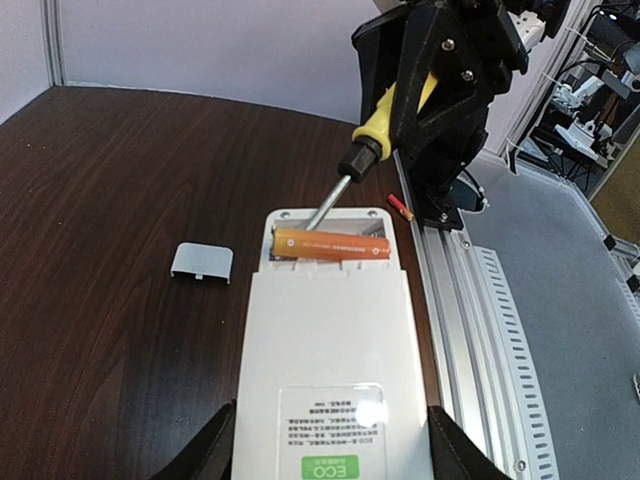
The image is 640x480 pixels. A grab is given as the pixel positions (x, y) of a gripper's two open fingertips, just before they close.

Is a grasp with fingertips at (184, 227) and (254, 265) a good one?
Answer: No

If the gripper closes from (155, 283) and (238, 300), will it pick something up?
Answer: No

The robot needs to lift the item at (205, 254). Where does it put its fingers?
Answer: [[196, 291], [210, 242]]

